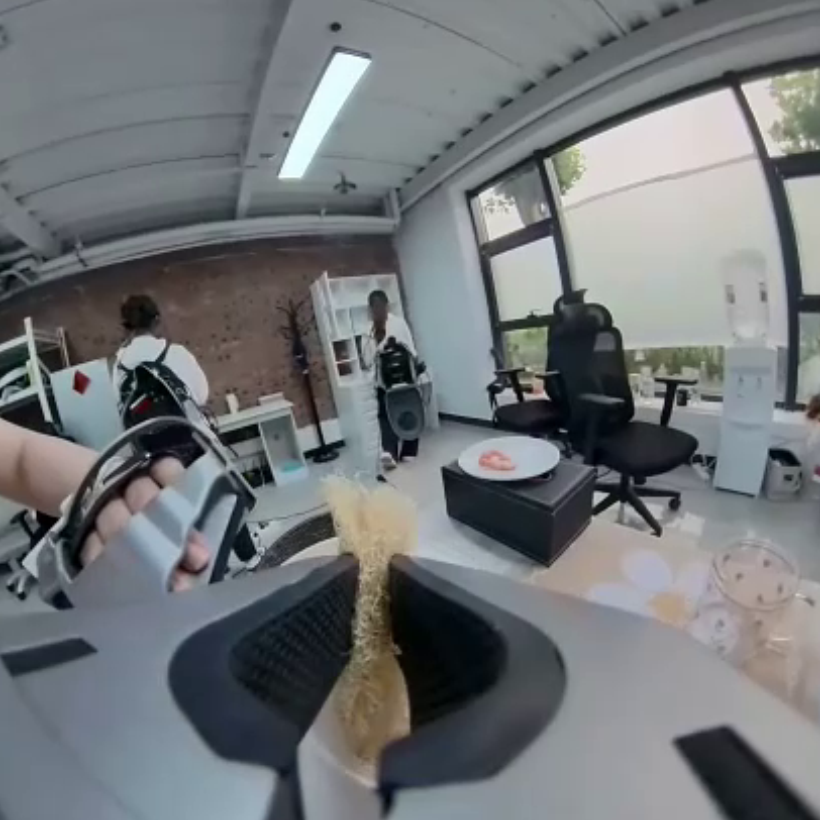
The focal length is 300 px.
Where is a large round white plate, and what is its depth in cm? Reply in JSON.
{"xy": [536, 457], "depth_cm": 42.5}
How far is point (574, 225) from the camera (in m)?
2.112
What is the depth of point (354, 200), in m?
3.216
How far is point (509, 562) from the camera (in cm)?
37.0
